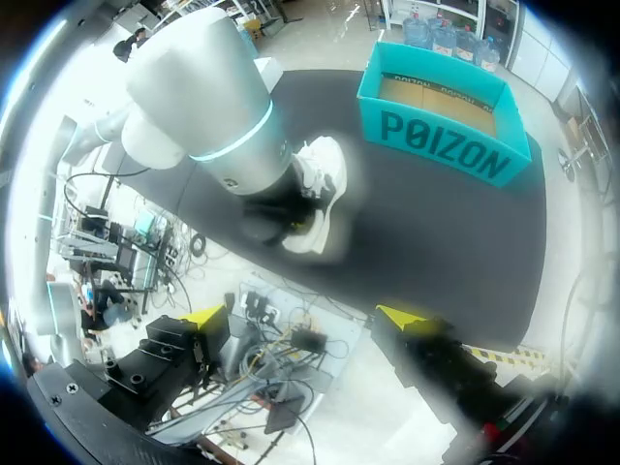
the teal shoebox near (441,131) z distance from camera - 30.4 centimeters
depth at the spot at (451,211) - 37.6 centimeters
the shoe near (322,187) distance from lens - 40.1 centimeters
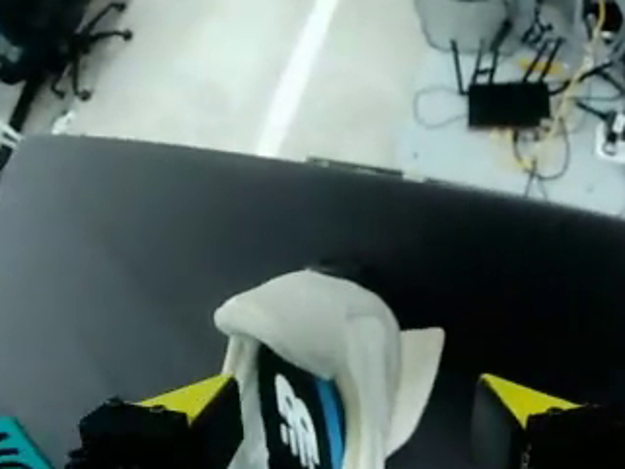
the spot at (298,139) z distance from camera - 123.5 centimeters
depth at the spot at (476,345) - 20.8 centimeters
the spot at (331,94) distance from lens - 120.9 centimeters
